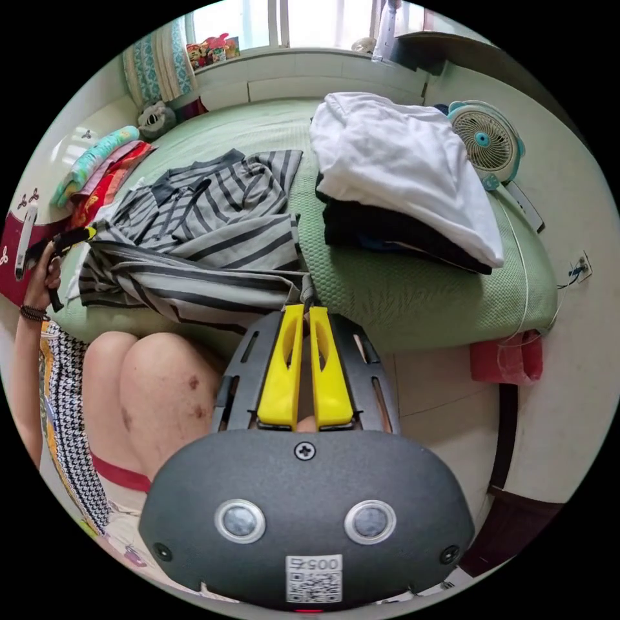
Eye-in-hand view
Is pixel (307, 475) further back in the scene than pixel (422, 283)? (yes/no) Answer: no
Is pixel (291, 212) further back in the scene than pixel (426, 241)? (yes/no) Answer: yes
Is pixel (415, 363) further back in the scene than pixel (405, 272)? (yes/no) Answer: yes
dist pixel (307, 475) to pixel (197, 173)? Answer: around 0.587m
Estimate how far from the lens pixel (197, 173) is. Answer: around 0.330m
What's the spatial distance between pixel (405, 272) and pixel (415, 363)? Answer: around 0.595m
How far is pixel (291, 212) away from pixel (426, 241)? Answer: around 0.214m
